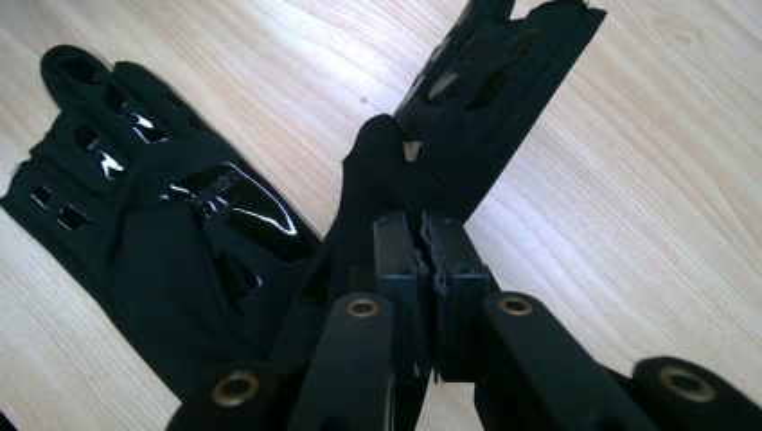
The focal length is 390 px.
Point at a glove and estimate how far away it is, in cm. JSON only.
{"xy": [168, 227], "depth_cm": 18.5}
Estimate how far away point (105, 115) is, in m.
0.192
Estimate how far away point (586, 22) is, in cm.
9.7
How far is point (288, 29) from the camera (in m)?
0.224
